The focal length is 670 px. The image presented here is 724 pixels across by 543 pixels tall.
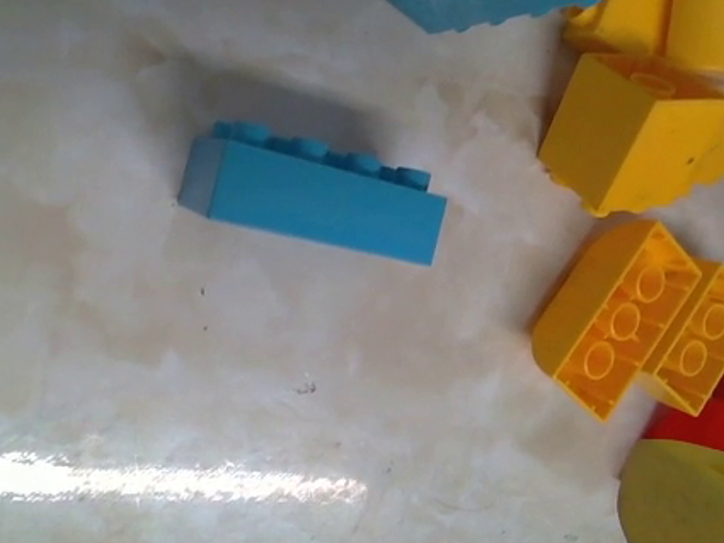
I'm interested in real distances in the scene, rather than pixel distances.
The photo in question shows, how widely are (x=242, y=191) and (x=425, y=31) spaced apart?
0.287 ft

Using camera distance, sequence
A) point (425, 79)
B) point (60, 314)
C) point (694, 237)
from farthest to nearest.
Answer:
1. point (694, 237)
2. point (425, 79)
3. point (60, 314)

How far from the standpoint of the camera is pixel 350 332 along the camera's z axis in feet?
0.697

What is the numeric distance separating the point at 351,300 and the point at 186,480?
0.238 ft

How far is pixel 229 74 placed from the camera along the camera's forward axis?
0.178 m

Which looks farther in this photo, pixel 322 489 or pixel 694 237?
pixel 694 237

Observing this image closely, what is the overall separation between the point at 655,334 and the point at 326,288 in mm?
118

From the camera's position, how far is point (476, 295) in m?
0.233

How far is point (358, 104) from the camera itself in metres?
0.198

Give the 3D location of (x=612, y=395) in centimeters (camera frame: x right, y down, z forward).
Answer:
(8.4, 4.1, 24.0)

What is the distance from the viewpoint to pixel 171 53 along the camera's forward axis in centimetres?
16.9

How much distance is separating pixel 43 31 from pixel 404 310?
134 mm

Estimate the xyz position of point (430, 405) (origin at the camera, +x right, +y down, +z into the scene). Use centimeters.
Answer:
(2.2, 4.5, 23.3)

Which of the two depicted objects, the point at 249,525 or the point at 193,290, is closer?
the point at 193,290

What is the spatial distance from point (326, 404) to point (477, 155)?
0.093 meters

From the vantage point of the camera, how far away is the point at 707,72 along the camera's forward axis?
223 millimetres

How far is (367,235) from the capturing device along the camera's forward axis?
171mm

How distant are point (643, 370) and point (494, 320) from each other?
0.181 ft

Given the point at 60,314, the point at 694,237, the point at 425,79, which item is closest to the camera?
the point at 60,314

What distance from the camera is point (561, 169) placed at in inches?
8.82

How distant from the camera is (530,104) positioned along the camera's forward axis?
0.227 metres

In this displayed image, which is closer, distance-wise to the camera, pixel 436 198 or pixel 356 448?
pixel 436 198

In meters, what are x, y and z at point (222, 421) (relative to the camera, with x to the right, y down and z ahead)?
(-0.041, 0.044, 0.198)
